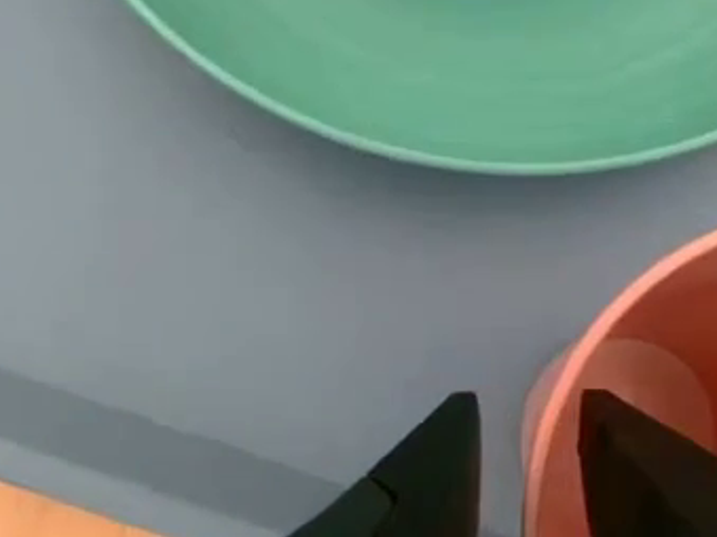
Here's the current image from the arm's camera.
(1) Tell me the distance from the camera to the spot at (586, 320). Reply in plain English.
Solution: The range from the camera to the spot at (586, 320) is 7.3 inches.
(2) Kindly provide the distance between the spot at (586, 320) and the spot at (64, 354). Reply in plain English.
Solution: Between the spot at (586, 320) and the spot at (64, 354), the distance is 5.7 inches.
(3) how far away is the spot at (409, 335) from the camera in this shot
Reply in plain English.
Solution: From the lens, the spot at (409, 335) is about 7.5 inches away.
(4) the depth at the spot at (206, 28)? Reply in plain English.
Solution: In camera coordinates, the spot at (206, 28) has a depth of 7.5 inches.
